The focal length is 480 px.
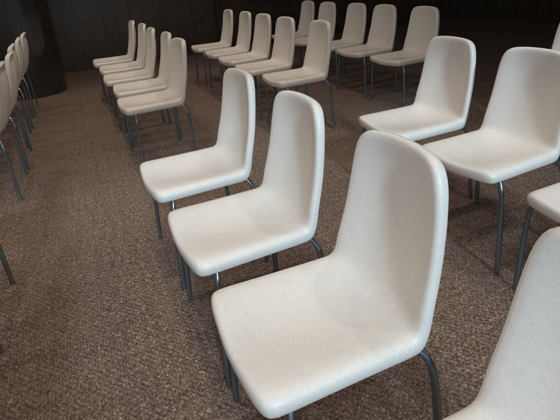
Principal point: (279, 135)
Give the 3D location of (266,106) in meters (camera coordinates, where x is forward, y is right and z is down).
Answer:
(5.00, -0.15, -0.31)

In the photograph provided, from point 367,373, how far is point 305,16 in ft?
19.9

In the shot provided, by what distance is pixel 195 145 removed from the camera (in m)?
3.70

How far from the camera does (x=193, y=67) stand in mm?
7457

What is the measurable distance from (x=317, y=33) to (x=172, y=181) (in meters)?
2.44

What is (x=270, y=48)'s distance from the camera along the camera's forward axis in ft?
28.2

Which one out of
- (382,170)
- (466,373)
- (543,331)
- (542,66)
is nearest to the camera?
(543,331)

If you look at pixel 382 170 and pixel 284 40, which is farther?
pixel 284 40

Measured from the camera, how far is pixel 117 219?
9.44 feet

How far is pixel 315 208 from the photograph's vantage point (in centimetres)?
166

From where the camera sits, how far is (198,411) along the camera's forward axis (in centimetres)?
156

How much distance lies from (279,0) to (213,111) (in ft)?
15.9

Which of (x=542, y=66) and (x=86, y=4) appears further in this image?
(x=86, y=4)

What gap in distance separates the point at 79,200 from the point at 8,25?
12.6ft

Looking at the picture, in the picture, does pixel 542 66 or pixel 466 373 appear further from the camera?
pixel 542 66

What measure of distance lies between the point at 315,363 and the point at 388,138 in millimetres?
586

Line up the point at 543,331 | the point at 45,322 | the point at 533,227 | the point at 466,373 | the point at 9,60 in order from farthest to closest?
1. the point at 9,60
2. the point at 533,227
3. the point at 45,322
4. the point at 466,373
5. the point at 543,331

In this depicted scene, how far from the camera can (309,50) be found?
4.31 meters

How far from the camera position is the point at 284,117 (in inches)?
74.3

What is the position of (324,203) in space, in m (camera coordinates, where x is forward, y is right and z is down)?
(2.86, 0.26, 0.40)

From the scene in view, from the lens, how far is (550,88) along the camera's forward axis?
219cm

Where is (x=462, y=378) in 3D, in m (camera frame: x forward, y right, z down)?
(1.60, 0.61, 0.81)

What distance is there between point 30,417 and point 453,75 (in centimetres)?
252
